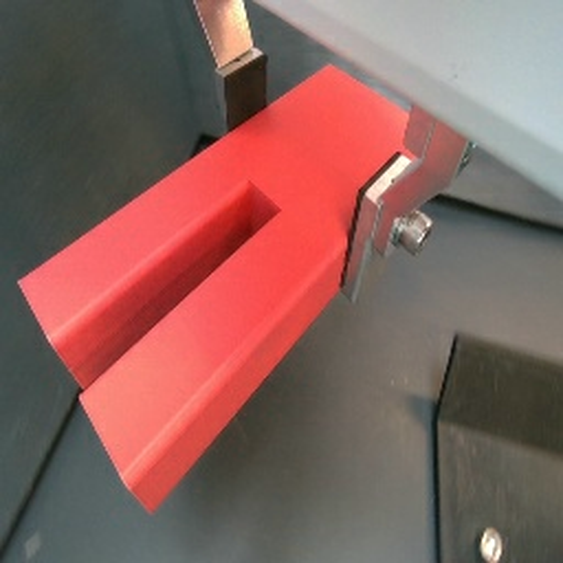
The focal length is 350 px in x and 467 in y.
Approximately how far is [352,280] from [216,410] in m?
0.064

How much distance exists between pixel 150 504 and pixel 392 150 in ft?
0.452

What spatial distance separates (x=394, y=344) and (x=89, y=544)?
7.69 inches

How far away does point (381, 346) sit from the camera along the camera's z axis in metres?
0.229

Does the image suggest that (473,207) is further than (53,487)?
Yes

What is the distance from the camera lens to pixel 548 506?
0.182 m

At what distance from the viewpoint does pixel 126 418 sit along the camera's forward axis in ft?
0.308

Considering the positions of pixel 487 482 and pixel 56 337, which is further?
pixel 487 482

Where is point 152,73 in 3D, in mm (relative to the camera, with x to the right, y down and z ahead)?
(-97, -126, 273)

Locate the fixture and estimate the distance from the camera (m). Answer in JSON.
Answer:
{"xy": [511, 451], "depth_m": 0.194}

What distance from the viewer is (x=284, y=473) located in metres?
0.190

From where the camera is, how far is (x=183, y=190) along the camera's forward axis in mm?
136

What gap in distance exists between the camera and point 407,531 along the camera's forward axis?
18.0 centimetres

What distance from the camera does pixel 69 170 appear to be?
211mm

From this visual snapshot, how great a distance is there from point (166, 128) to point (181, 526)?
0.216m

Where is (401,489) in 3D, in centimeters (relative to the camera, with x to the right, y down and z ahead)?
(7.0, 8.5, 18.9)

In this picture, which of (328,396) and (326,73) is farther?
(328,396)

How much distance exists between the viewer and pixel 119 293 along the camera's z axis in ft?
0.371
